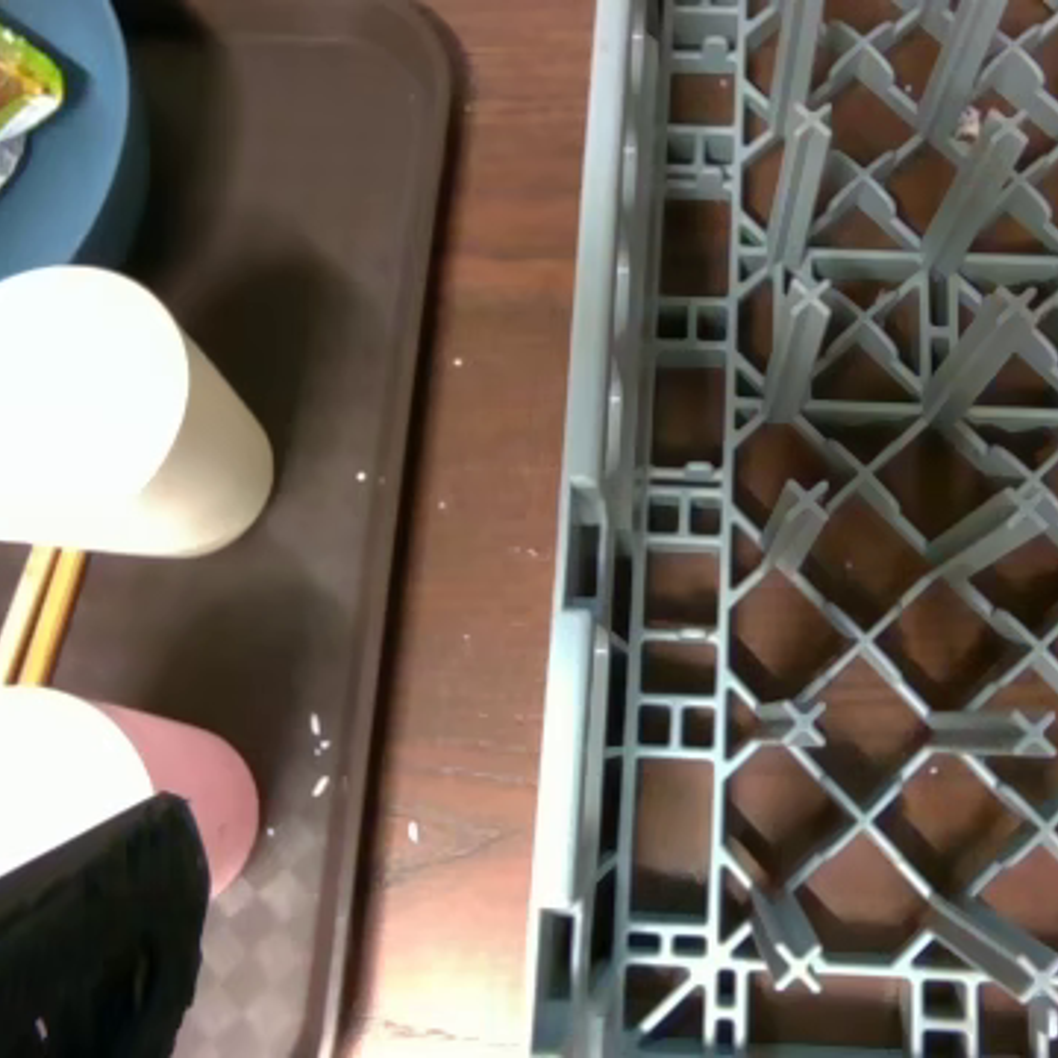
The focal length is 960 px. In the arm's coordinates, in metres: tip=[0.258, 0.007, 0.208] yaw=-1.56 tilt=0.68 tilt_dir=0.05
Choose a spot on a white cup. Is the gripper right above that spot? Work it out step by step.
White cup: pixel (83, 436)
Spot straight below the gripper: (680, 805)
Offset right in the picture ≈ -0.154 m
Offset up in the picture ≈ 0.093 m
Picture right, in the arm's axes = (cos(yaw), sin(yaw)) = (cos(-1.56), sin(-1.56)) = (0.011, -1.000)
Picture up, in the arm's axes = (-sin(yaw), cos(yaw)) = (1.000, 0.011)
Move = offset right · picture right + offset up · picture up = -0.154 · (0.011, -1.000) + 0.093 · (1.000, 0.011) = (0.091, 0.155) m
New position = tip + move = (0.258, 0.007) + (0.091, 0.155) = (0.349, 0.162) m
Distance to move = √(0.091² + 0.155²) = 0.180 m
Lined up (within 0.02 m)? 0.180 ≥ 0.02, so no
